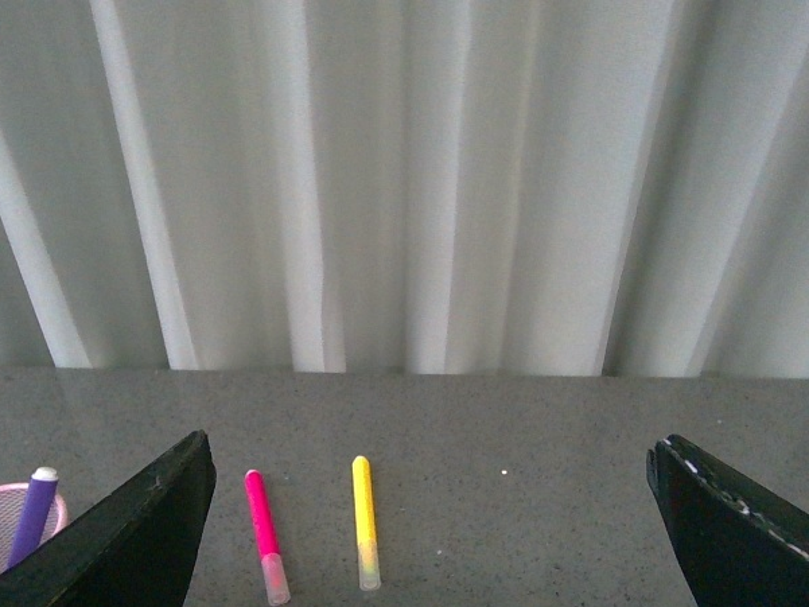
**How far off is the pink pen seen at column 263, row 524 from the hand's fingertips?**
0.372 m

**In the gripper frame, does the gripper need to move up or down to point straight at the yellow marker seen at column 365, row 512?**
down

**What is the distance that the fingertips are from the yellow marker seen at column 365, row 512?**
0.364 m

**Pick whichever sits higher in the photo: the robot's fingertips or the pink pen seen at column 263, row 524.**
the robot's fingertips

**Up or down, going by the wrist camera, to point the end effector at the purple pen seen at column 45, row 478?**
down

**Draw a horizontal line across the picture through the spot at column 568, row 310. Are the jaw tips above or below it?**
below

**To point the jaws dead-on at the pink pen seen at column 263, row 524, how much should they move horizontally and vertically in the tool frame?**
left: 0.102 m, down: 0.283 m

